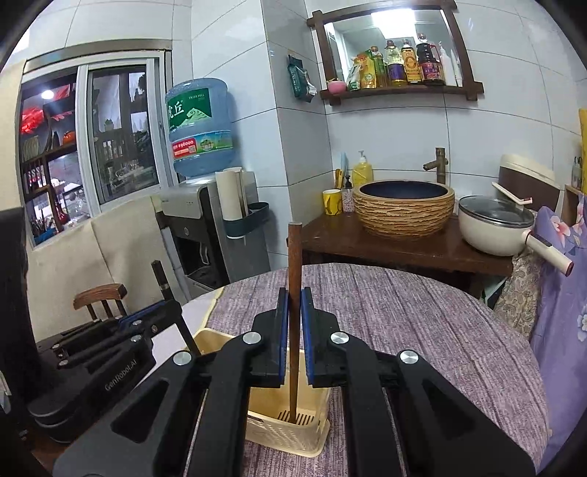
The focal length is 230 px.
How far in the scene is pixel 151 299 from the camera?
854 mm

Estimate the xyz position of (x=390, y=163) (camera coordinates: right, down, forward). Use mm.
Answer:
(445, -341, 943)

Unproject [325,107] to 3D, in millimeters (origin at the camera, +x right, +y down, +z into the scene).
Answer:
(155, -651, 995)

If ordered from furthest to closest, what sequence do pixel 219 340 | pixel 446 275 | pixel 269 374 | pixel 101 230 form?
pixel 101 230 → pixel 446 275 → pixel 219 340 → pixel 269 374

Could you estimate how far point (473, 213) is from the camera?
48.0 cm

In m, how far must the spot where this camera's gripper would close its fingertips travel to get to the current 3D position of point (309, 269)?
0.474

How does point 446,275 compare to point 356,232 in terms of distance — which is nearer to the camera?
point 446,275

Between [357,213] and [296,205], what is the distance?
0.824 feet

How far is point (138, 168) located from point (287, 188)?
2.293 feet

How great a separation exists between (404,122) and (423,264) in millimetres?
653

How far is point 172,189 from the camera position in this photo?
0.794 m

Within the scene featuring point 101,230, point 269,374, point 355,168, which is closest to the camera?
point 269,374

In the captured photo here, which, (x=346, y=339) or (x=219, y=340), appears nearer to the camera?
(x=346, y=339)

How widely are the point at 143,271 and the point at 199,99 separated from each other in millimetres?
738

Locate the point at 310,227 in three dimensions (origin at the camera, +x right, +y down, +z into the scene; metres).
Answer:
(0.066, -0.039, 0.912)

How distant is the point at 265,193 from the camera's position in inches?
35.44

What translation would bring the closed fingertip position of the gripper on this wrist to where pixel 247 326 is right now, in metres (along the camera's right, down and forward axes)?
(-0.095, 0.141, 0.286)

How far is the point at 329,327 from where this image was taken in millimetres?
90

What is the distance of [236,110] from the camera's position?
2.653ft

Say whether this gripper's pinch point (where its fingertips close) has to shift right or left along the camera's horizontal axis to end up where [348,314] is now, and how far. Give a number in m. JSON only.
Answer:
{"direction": "right", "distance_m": 0.105}

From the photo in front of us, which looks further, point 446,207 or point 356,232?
point 356,232

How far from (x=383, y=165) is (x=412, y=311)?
0.774 meters

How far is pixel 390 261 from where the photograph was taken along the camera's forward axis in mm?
625

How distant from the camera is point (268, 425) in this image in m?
0.129

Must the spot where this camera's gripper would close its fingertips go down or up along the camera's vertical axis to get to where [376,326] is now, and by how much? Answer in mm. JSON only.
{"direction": "down", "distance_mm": 128}

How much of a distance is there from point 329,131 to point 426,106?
1.649ft

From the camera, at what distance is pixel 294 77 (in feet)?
2.394
